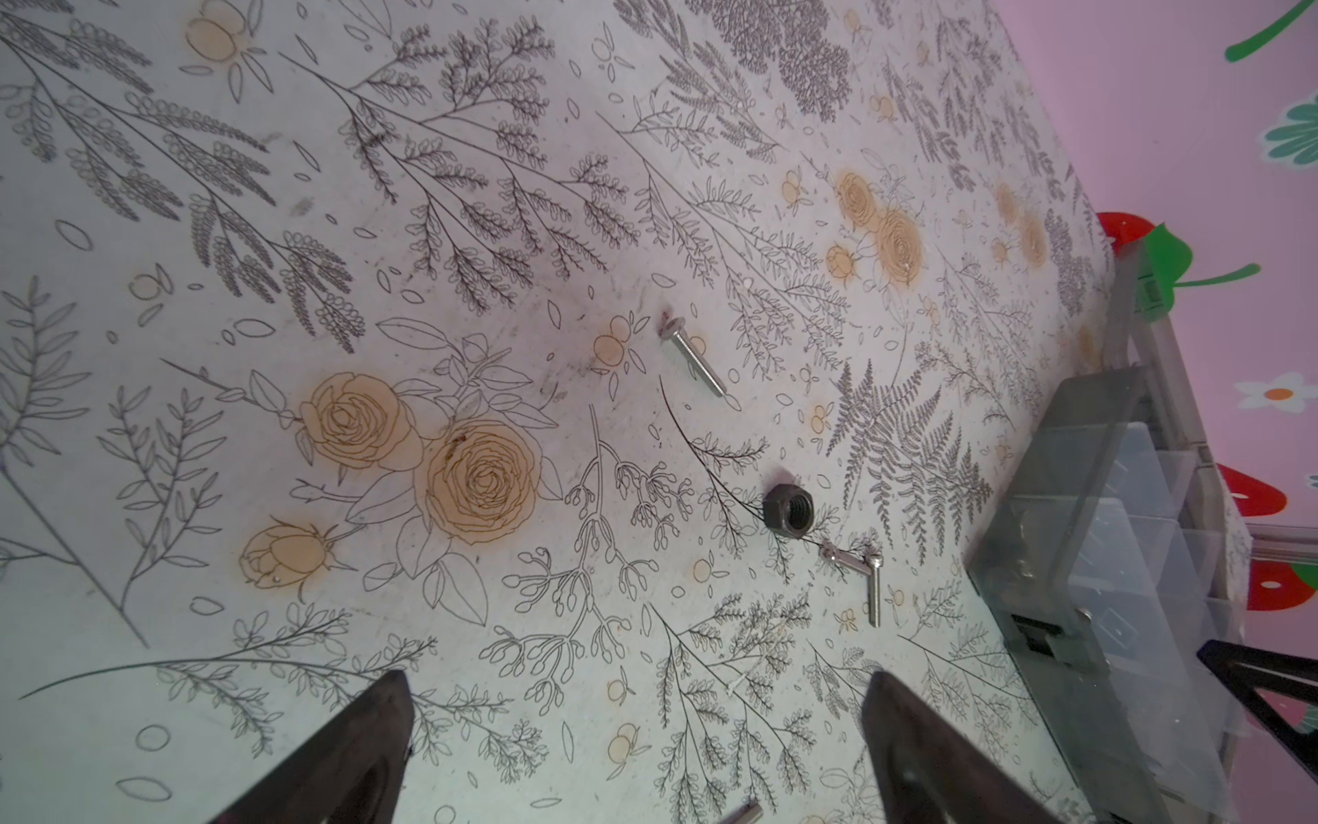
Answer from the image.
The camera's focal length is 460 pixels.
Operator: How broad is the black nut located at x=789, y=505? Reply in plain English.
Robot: It's about 25mm across.
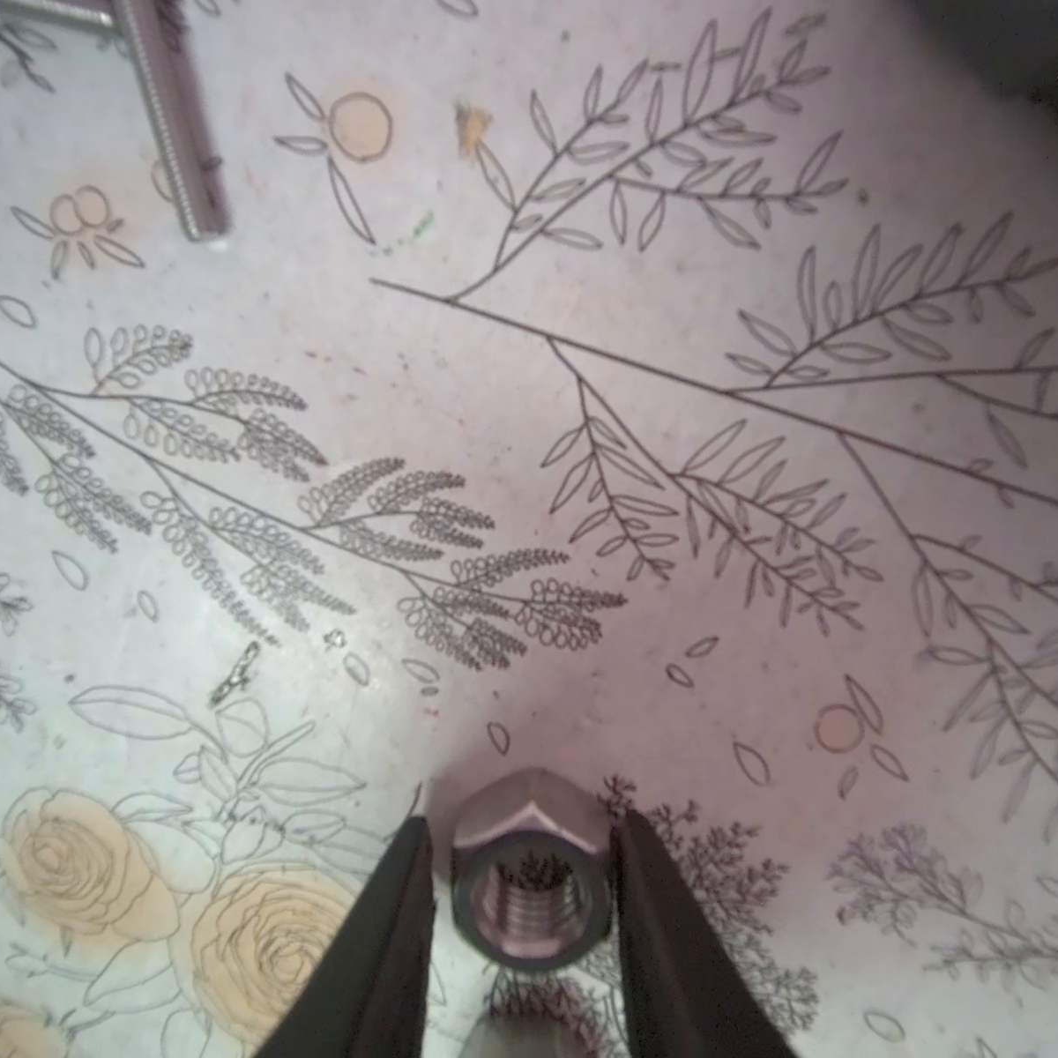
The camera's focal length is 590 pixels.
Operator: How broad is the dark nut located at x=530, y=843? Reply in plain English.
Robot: It's about 24mm across.
